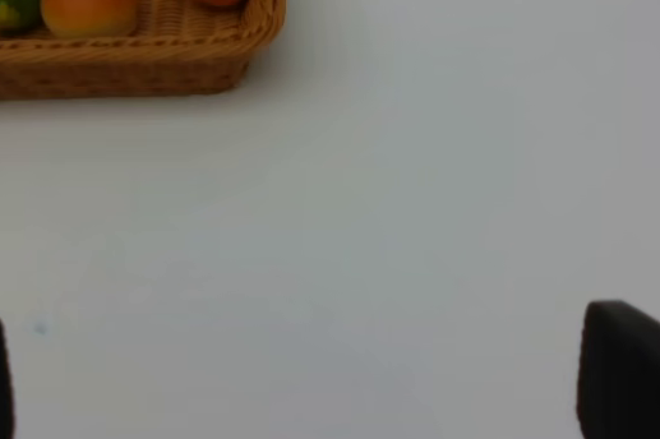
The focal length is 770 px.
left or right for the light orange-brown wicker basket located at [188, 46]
Pretty sure it's left.
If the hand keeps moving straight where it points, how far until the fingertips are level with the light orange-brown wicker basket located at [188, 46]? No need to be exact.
About 15 in, forward only.
